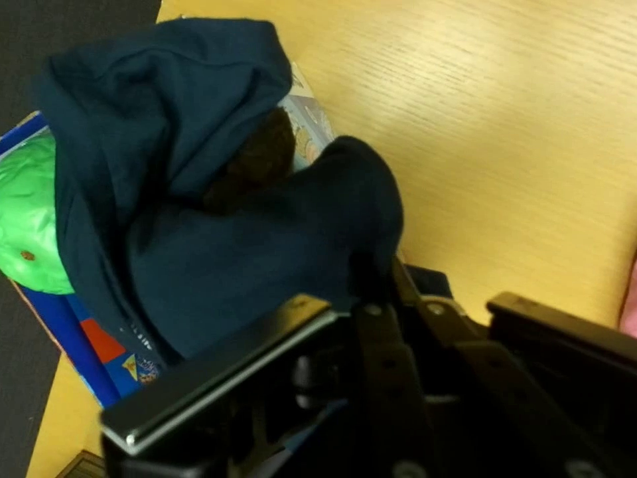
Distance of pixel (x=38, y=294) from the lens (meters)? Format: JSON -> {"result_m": 0.253}
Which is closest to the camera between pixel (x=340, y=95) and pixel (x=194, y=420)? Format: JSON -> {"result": "pixel (x=194, y=420)"}
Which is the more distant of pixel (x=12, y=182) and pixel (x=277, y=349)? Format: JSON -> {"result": "pixel (x=12, y=182)"}
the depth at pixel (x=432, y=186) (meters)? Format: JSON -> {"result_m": 0.425}
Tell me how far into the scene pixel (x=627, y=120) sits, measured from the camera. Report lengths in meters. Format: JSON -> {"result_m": 0.390}
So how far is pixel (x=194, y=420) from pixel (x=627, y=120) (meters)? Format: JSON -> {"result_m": 0.417}
